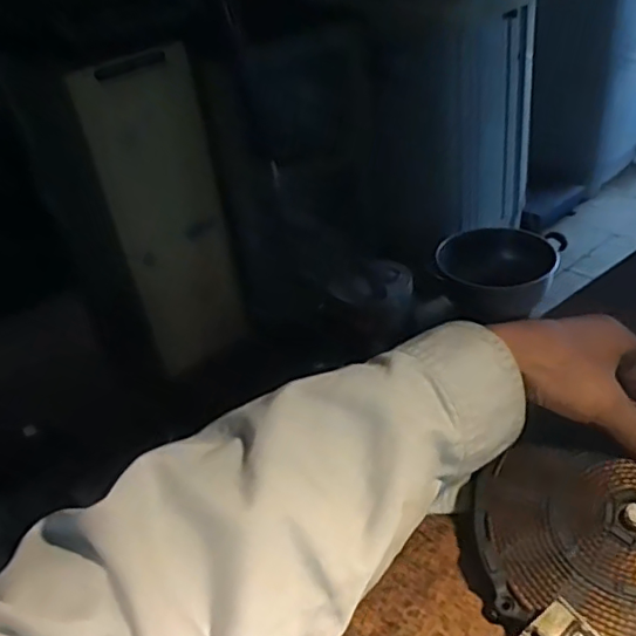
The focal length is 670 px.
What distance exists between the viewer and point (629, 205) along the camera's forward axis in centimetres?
250.6

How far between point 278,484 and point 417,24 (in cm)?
161.5

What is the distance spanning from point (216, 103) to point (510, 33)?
87.5cm

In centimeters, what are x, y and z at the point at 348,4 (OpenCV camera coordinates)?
(7.5, -72.5, 160.0)

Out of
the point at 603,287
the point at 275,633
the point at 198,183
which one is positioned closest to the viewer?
the point at 275,633

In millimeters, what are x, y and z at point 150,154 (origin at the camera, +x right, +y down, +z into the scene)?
(-352, -345, 1481)

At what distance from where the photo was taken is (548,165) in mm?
2274

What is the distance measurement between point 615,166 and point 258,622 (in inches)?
106.84

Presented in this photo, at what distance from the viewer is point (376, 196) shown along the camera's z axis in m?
1.836

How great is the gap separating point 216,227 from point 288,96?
35.1 centimetres

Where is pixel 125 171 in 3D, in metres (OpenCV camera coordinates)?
(-0.395, -0.301, 1.449)

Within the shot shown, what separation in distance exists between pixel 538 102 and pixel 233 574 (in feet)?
6.950

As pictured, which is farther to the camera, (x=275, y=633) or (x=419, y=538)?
(x=419, y=538)

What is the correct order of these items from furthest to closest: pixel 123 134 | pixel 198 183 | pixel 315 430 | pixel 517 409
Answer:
pixel 198 183 > pixel 123 134 > pixel 517 409 > pixel 315 430

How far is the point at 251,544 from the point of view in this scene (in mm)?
286

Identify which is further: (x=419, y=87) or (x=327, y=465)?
(x=419, y=87)

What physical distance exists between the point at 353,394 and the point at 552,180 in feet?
7.263

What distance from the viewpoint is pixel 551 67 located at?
6.849 ft

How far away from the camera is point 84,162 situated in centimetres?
143.9

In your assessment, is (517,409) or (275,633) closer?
(275,633)

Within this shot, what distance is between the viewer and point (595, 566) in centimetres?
35.4

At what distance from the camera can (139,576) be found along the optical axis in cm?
26.8

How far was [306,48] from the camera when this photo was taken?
1584mm
